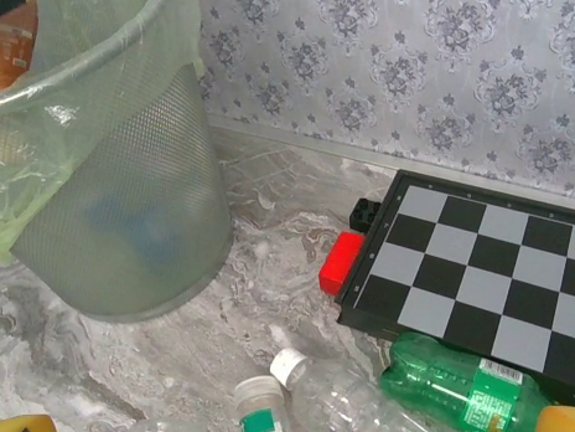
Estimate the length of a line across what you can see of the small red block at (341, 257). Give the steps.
Actual size ≈ 6.6 cm
Edges: (324, 292), (353, 234)
Size in pixels = sqrt((353 - 324)^2 + (292 - 234)^2) = 65 px
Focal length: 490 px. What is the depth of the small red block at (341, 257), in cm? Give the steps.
Depth = focal length * actual size / size in pixels = 490 * 6.6 / 65 = 49.8 cm
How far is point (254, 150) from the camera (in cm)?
64.3
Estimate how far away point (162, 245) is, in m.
0.428
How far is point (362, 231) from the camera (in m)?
0.531
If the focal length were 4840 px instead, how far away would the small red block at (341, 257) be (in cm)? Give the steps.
Depth = focal length * actual size / size in pixels = 4840 * 6.6 / 65 = 491.4 cm
